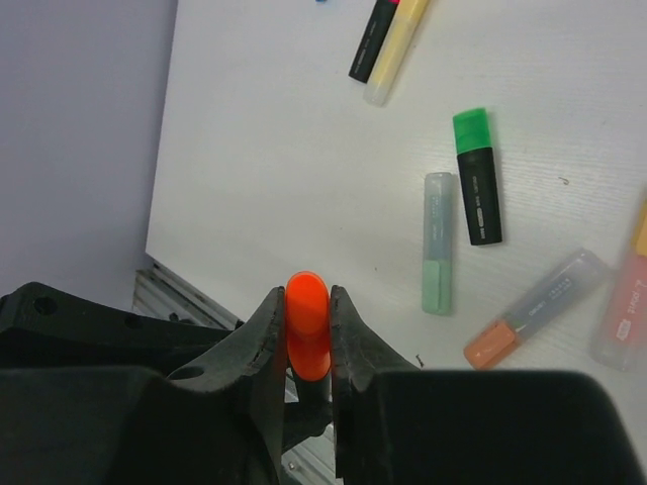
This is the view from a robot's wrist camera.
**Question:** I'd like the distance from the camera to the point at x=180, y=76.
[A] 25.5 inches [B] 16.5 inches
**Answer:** [A]

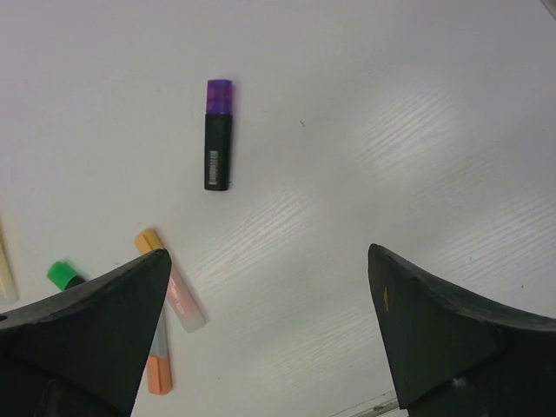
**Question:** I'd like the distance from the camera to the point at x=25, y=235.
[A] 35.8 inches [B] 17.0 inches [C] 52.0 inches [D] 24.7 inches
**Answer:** [B]

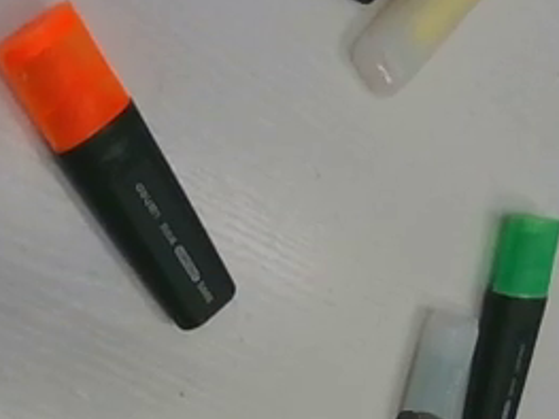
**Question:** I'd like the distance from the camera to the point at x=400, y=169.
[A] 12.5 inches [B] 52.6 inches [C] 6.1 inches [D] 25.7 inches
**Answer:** [A]

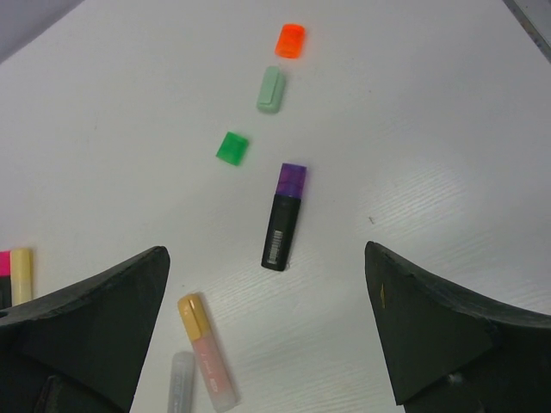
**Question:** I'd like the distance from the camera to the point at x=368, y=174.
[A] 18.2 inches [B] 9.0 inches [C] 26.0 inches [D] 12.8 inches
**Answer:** [D]

